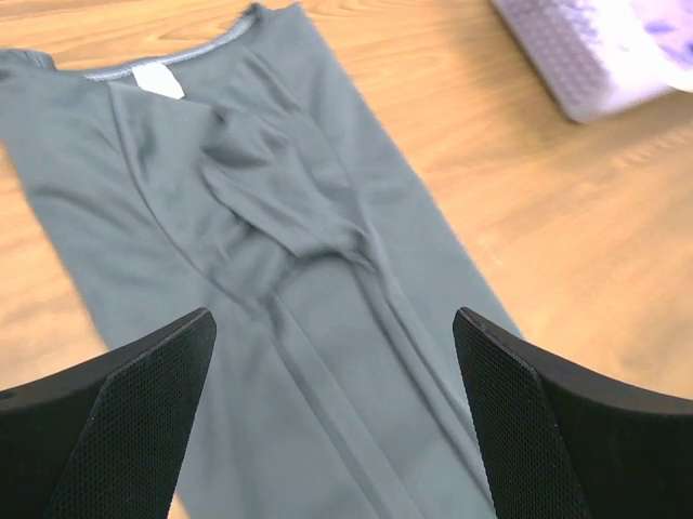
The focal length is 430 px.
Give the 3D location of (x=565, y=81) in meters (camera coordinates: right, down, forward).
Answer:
(0.197, -0.167, 0.383)

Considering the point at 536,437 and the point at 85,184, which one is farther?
the point at 85,184

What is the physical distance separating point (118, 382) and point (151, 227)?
0.200m

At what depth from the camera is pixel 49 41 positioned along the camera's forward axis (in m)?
0.285

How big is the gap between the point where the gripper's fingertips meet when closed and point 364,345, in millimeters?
137

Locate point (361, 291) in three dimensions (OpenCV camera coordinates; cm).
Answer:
(0.8, 1.8, 29.4)

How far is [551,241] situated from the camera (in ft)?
1.167

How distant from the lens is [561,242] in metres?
0.359

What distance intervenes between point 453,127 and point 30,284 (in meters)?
0.325

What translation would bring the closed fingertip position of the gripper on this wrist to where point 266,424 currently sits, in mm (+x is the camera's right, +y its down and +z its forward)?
(-42, 76, 101)

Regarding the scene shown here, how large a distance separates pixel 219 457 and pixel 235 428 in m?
0.017

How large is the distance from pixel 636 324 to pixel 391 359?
226 millimetres

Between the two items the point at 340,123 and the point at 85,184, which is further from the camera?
the point at 340,123

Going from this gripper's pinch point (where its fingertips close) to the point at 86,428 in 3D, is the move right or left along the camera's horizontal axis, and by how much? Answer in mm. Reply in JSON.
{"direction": "left", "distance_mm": 43}

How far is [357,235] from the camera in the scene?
0.306m

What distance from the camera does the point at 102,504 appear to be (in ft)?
0.274

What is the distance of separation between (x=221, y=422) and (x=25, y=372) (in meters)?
0.107

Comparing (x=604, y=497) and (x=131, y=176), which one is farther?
(x=131, y=176)

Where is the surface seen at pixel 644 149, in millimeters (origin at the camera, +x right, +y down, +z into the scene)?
(302, -117, 428)

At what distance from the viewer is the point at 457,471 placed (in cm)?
27.4

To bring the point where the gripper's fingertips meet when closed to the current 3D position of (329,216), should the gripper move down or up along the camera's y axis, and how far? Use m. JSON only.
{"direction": "up", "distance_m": 0.053}

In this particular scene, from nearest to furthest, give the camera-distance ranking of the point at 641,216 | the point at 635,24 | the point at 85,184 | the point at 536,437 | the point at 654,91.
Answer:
1. the point at 536,437
2. the point at 85,184
3. the point at 635,24
4. the point at 654,91
5. the point at 641,216

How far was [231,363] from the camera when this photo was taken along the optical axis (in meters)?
0.255

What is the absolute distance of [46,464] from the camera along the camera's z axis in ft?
0.225

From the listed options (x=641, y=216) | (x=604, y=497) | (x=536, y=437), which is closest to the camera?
(x=604, y=497)

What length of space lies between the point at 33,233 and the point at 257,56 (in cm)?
20.1

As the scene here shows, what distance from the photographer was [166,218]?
27.2cm
